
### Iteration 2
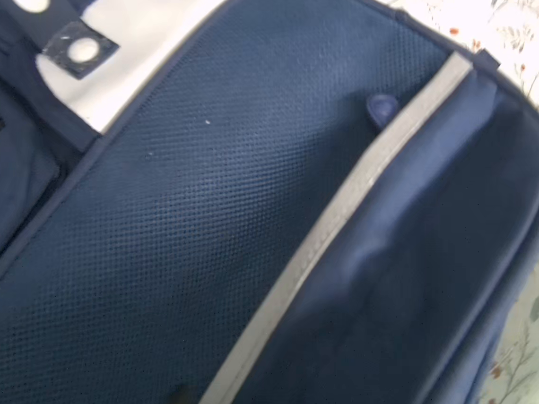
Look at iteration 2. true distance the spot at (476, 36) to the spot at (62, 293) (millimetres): 408
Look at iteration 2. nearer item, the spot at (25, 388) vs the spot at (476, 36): spot at (25, 388)

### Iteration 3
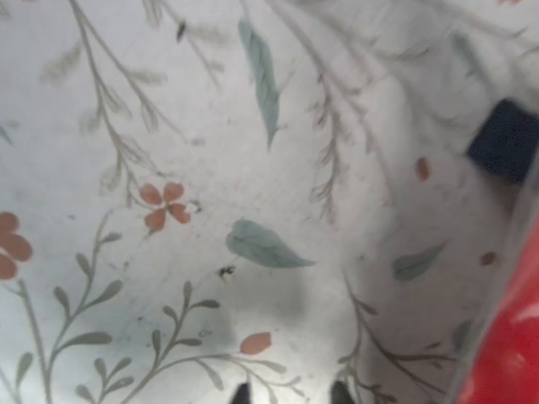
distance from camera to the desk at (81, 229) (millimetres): 94
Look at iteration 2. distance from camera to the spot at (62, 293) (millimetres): 116
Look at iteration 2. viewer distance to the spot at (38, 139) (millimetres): 152
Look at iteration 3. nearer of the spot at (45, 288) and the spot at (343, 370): spot at (45, 288)
